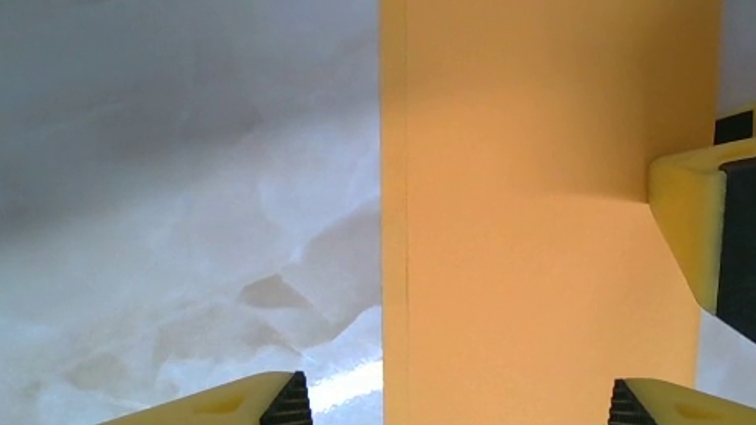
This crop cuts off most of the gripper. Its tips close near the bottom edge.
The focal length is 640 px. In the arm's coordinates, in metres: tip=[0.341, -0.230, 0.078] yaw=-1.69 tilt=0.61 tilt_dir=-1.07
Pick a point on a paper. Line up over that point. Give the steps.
Paper: pixel (548, 103)
Going straight down, the gripper lands at: (324, 291)
Error right in the picture ≈ 0.061 m
Error up in the picture ≈ 0.044 m
Picture right, in the arm's axes = (cos(yaw), sin(yaw)) = (cos(-1.69), sin(-1.69)) = (-0.119, -0.993)
Picture up, in the arm's axes = (-sin(yaw), cos(yaw)) = (0.993, -0.119)
Move = error right × picture right + error up × picture up = 0.061 × (-0.119, -0.993) + 0.044 × (0.993, -0.119) = (0.036, -0.066) m
Goal = tip + move = (0.341, -0.230) + (0.036, -0.066) = (0.377, -0.296) m
Distance to move = √(0.036² + (-0.066)²) = 0.075 m
Lined up to begin with (within 0.02 m)? 0.075 ≥ 0.02, so no
